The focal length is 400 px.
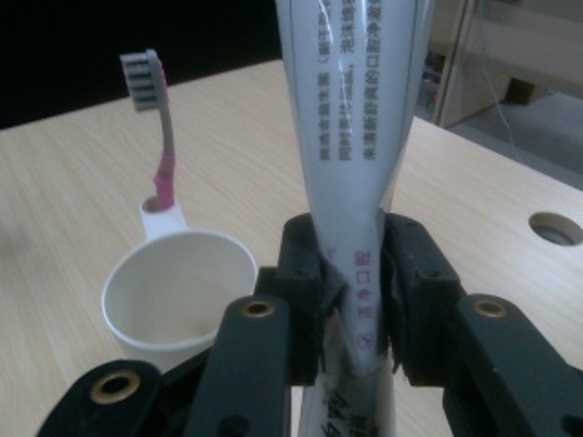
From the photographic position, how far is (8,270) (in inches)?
13.49

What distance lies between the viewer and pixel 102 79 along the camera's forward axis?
63.4cm

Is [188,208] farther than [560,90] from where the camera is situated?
No

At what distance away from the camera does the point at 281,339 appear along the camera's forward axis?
0.06 meters

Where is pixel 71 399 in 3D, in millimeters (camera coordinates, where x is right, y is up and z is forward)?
(-30, -25, 56)

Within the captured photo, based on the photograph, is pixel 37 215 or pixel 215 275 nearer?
pixel 215 275

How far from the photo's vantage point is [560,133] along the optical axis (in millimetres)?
1891

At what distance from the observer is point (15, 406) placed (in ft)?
0.84

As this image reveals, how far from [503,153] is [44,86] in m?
1.77

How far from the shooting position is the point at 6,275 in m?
0.34

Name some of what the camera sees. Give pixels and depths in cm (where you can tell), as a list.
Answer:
- white cup (177,295): 24.7 cm
- toothpaste tube (356,137)

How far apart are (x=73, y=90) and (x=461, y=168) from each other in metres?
0.57

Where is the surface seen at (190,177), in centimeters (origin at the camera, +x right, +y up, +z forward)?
(-11.0, 4.5, 44.2)

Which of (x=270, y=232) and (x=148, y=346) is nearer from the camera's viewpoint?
(x=148, y=346)

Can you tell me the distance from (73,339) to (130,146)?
270 mm

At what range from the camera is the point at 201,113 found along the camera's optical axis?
0.56m

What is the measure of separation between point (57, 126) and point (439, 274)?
0.58 meters

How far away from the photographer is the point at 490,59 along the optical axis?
1644 millimetres
